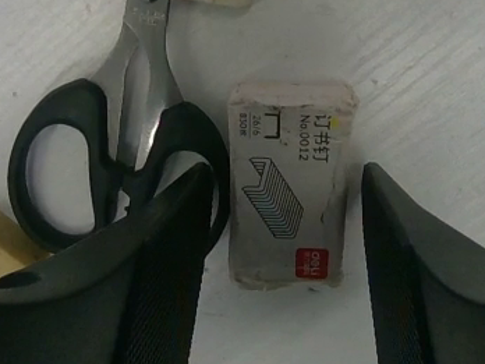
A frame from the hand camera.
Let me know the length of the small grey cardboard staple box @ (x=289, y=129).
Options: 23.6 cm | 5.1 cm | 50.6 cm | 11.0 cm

5.1 cm

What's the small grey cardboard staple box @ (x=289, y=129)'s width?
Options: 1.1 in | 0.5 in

1.1 in

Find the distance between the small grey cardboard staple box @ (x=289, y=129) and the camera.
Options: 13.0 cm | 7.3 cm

13.0 cm

